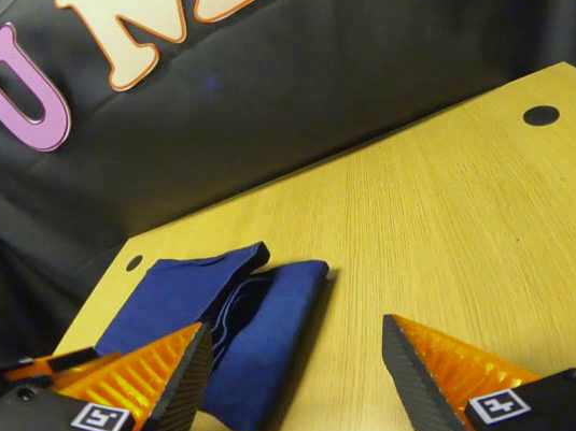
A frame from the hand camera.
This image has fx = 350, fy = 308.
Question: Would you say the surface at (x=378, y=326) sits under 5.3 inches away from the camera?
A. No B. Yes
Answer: A. No

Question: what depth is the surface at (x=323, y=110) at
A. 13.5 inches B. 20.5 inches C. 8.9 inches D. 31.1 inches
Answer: B. 20.5 inches

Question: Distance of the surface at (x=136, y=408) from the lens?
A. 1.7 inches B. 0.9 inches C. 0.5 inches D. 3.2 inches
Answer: D. 3.2 inches

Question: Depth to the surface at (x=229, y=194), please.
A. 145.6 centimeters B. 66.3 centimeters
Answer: B. 66.3 centimeters

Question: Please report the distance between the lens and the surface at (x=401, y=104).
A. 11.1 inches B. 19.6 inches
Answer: B. 19.6 inches

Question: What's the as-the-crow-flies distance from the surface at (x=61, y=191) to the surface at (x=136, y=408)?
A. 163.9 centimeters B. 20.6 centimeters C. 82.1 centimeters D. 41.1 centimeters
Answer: C. 82.1 centimeters

